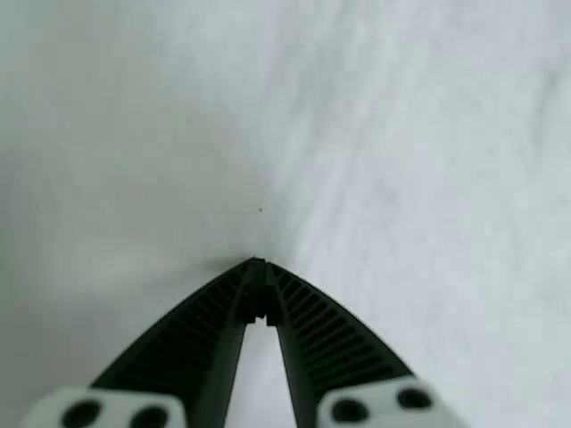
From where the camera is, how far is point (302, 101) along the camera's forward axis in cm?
11.6

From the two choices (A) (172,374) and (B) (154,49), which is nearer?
(A) (172,374)

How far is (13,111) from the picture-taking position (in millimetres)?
122

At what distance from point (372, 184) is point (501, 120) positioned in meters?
0.039

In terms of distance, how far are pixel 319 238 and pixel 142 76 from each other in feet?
0.233

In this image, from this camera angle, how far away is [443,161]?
0.117 metres

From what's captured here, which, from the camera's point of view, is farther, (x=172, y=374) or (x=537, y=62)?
(x=537, y=62)

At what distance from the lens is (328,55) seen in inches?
4.46

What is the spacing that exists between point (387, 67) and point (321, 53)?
19mm

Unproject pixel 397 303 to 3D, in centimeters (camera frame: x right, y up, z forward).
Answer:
(3.5, -2.8, 12.7)

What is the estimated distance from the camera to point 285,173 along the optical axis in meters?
0.121

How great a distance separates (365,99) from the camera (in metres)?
0.115

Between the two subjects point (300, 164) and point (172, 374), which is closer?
point (172, 374)

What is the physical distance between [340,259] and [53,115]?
0.097m

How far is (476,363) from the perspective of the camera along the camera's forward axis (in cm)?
13.0

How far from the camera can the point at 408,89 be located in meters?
0.114

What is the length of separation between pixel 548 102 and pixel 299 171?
0.072m

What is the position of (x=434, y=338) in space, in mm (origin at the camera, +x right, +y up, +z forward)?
(48, -40, 129)

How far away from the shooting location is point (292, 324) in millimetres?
98

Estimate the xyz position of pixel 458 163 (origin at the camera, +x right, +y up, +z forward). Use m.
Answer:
(0.050, 0.014, 0.117)

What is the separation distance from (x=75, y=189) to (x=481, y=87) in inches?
4.87
